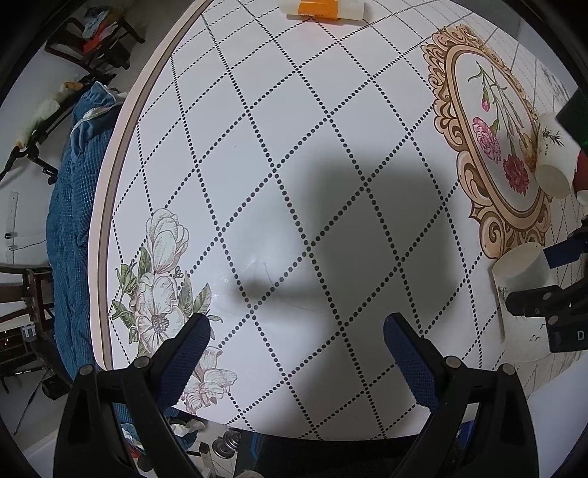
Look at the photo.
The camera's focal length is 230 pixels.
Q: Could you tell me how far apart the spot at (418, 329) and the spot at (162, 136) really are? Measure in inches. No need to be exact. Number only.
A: 12
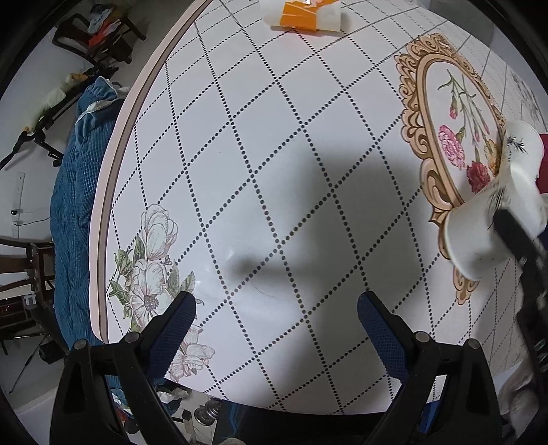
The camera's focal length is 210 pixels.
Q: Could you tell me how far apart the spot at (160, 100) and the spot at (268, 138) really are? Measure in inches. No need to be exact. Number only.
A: 6
